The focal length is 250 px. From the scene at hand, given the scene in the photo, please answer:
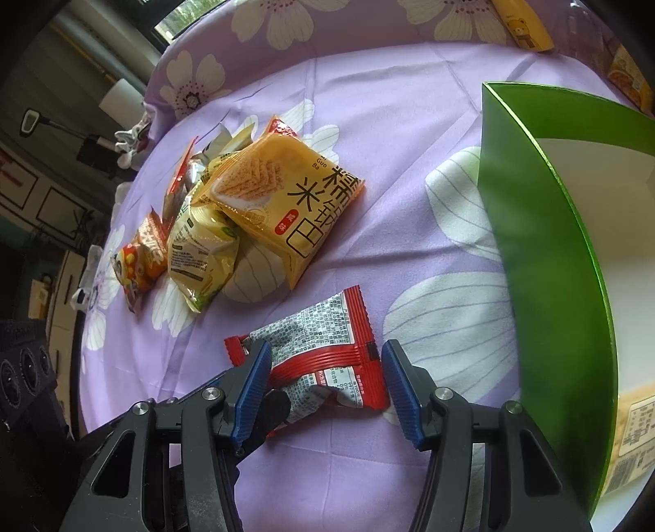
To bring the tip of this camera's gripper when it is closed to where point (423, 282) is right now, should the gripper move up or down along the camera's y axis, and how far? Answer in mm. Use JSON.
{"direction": "up", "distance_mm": 35}

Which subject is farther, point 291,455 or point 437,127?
point 437,127

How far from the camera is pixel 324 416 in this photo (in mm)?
121

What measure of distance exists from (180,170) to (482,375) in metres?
0.273

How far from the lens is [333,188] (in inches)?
5.52

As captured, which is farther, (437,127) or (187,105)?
(187,105)

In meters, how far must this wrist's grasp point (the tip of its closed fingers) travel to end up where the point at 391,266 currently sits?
0.057

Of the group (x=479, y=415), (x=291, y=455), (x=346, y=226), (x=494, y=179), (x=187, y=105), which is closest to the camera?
(x=479, y=415)

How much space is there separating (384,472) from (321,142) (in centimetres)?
23.9

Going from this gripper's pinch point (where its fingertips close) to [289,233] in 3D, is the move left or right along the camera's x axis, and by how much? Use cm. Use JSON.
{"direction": "left", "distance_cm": 2.1}

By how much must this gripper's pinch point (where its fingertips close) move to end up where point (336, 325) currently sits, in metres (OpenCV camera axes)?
(0.004, -0.014, -0.005)

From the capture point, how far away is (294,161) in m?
0.134

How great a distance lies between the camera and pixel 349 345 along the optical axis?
0.118 meters

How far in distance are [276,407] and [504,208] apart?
0.473 ft

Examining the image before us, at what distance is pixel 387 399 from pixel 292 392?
0.047m

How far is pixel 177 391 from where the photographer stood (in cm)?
16.6

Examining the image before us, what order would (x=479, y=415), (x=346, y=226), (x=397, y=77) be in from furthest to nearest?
(x=397, y=77)
(x=346, y=226)
(x=479, y=415)

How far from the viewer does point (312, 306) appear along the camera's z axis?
13.3 cm

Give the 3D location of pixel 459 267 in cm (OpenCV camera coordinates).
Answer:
(7.1, -0.6, 12.1)

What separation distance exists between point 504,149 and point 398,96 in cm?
16.3

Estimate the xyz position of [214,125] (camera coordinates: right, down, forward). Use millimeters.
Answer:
(-170, -237, 306)

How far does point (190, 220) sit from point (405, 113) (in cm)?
19.2

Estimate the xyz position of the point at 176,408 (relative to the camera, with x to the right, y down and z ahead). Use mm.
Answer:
(-52, 45, 68)

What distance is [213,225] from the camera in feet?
0.497

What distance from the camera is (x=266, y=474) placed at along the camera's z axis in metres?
0.117

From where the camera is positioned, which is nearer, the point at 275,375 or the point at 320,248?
the point at 275,375

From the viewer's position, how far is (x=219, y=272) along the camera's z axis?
18.5 cm
